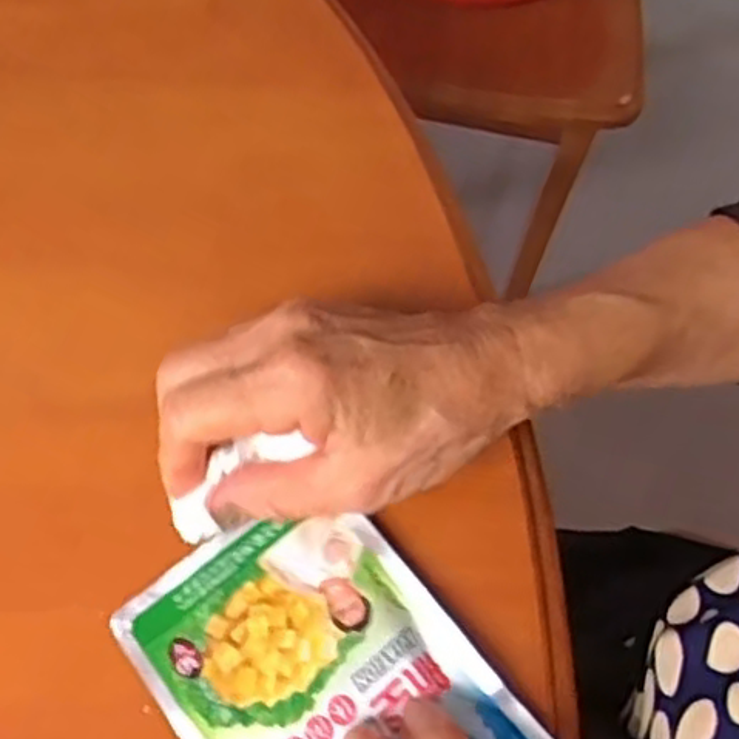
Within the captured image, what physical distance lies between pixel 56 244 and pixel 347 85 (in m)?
0.156

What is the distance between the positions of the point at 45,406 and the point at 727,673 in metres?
0.244

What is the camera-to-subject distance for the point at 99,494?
31.7 cm

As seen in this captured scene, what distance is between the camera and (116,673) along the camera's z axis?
0.968 feet

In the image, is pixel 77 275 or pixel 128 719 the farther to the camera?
pixel 77 275

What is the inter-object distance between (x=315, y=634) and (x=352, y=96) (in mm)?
243

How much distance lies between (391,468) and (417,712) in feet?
0.240

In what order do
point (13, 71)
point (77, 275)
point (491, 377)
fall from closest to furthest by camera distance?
1. point (491, 377)
2. point (77, 275)
3. point (13, 71)

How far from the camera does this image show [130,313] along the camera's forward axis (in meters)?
0.356

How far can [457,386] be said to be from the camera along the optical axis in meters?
0.282

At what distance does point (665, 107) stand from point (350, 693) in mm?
1429

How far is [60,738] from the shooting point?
0.286 meters

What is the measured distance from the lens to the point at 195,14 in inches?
17.01

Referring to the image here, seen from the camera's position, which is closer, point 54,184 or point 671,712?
point 671,712

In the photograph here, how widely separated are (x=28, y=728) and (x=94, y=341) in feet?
0.454

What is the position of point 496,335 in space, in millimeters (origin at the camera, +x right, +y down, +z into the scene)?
(40, -12, 298)

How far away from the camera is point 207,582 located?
31.0 cm

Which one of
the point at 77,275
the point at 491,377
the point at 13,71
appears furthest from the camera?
the point at 13,71

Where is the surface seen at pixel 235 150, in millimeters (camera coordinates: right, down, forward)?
(-62, -101, 398)

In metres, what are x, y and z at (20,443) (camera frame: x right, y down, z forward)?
(-0.129, 0.026, 0.324)

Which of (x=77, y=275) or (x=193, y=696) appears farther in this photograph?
(x=77, y=275)

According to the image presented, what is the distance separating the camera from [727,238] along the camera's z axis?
1.138ft

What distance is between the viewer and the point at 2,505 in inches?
12.32
